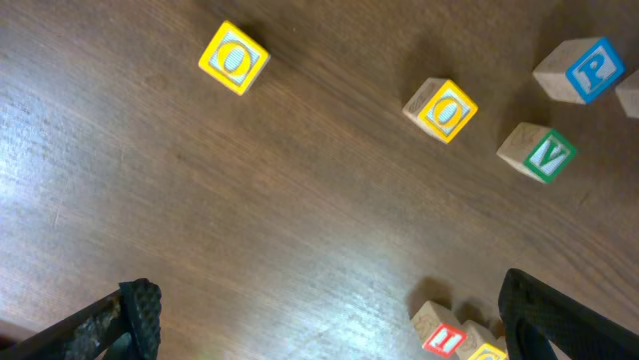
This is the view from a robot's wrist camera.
Q: Would moving the gripper leftward in the image take it from the cube at (580, 69) toward the block at (234, 59)?
A: yes
Q: If the cube at (580, 69) tows the block at (234, 59) behind it, which way is the pair heading in the image, left or right?
A: right
